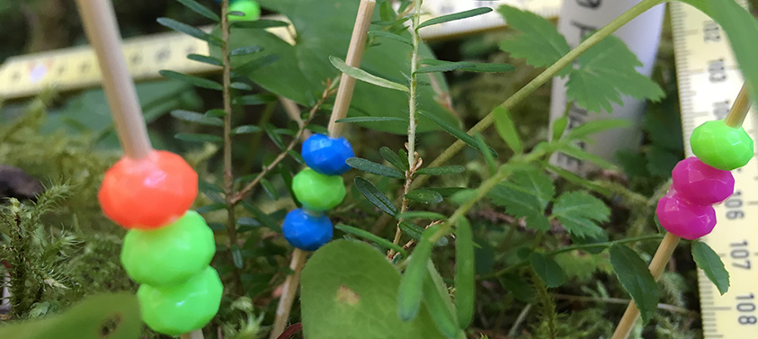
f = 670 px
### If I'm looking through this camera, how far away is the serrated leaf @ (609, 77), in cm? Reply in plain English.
Judging by eye, the serrated leaf @ (609, 77) is 13.1 centimeters from the camera.

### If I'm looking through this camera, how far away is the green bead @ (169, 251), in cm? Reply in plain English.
Judging by eye, the green bead @ (169, 251) is 7.4 centimeters from the camera.

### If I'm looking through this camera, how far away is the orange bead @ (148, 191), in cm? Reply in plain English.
Judging by eye, the orange bead @ (148, 191) is 7.0 centimeters from the camera.

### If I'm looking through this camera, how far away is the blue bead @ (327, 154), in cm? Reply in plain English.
Judging by eye, the blue bead @ (327, 154) is 9.6 centimeters from the camera.

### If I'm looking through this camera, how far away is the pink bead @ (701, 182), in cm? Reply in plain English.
Judging by eye, the pink bead @ (701, 182) is 8.7 centimeters from the camera.

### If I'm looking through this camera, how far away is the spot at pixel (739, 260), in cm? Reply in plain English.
Judging by eye, the spot at pixel (739, 260) is 12.4 centimeters from the camera.

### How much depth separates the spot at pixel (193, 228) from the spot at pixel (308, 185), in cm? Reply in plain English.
Compared with the spot at pixel (193, 228), the spot at pixel (308, 185) is farther from the lens by 2.3 centimeters.

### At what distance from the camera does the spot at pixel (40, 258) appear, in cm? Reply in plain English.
Measured from the camera, the spot at pixel (40, 258) is 9.9 centimeters away.

